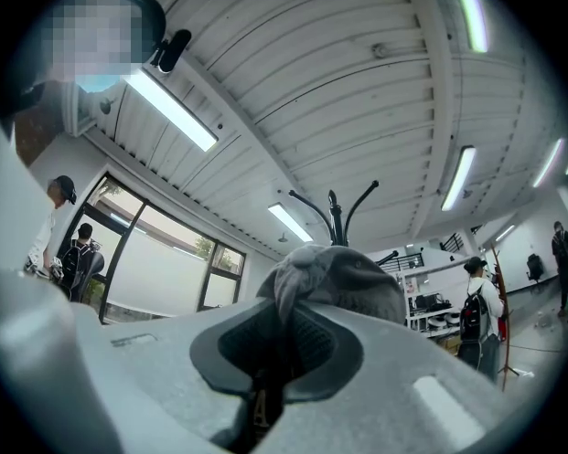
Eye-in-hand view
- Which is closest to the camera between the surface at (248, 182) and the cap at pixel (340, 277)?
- Between the cap at pixel (340, 277) and the surface at (248, 182), the nearer to the camera turns out to be the cap at pixel (340, 277).
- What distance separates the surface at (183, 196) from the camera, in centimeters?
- The surface at (183, 196) appears at a camera distance of 210.4 cm.
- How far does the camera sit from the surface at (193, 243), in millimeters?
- The surface at (193, 243) lies at roughly 2517 mm from the camera.
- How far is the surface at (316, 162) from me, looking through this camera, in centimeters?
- The surface at (316, 162) appears at a camera distance of 153.6 cm.
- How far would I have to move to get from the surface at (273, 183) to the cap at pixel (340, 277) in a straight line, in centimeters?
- From the surface at (273, 183) to the cap at pixel (340, 277) it is 188.9 cm.
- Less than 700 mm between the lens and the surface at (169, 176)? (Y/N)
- N
